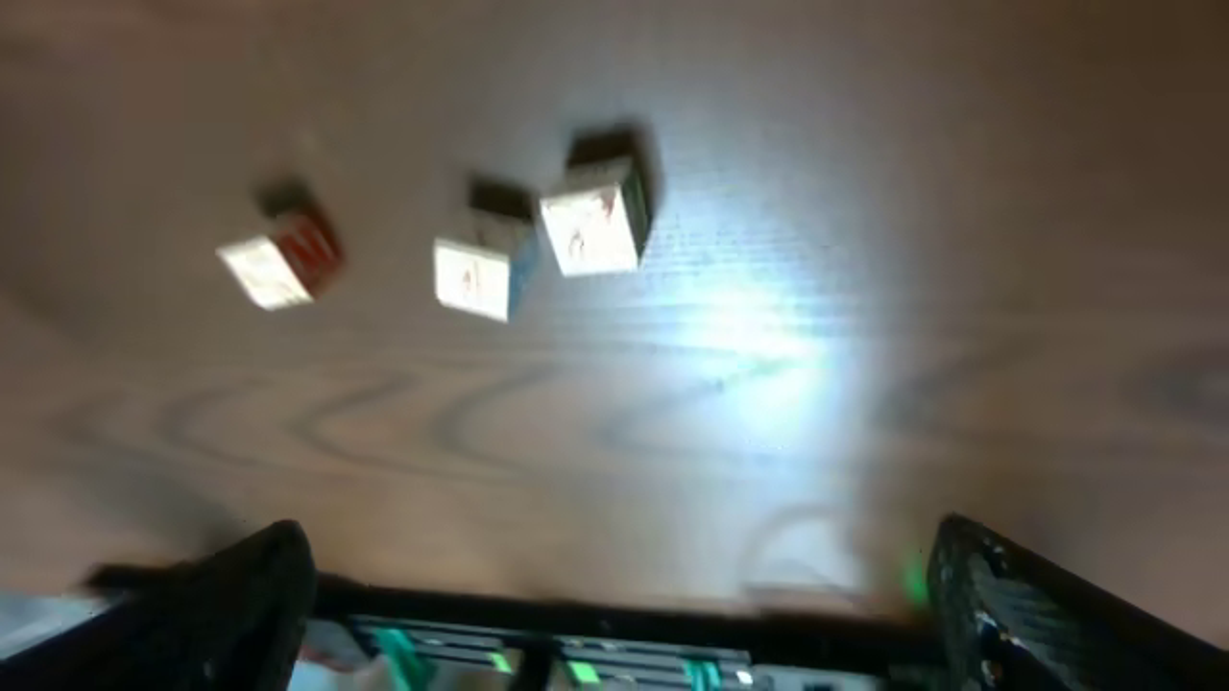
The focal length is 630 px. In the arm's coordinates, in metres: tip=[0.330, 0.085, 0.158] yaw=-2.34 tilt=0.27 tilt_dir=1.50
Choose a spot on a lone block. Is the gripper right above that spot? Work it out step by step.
Lone block: at (269, 260)
Spot straight below the gripper: (705, 186)
Offset right in the picture ≈ -0.177 m
Offset up in the picture ≈ -0.037 m
Picture right, in the arm's axes = (cos(yaw), sin(yaw)) = (cos(-2.34), sin(-2.34)) = (-0.696, -0.718)
Picture up, in the arm's axes = (-sin(yaw), cos(yaw)) = (0.718, -0.696)
Move = offset right × picture right + offset up × picture up = -0.177 × (-0.696, -0.718) + (-0.037) × (0.718, -0.696) = (0.097, 0.153) m
Target = tip + move = (0.330, 0.085) + (0.097, 0.153) = (0.427, 0.238) m
Length of the move = √(0.097² + 0.153²) = 0.181 m
Lined up (within 0.02 m)? 0.181 ≥ 0.02, so no
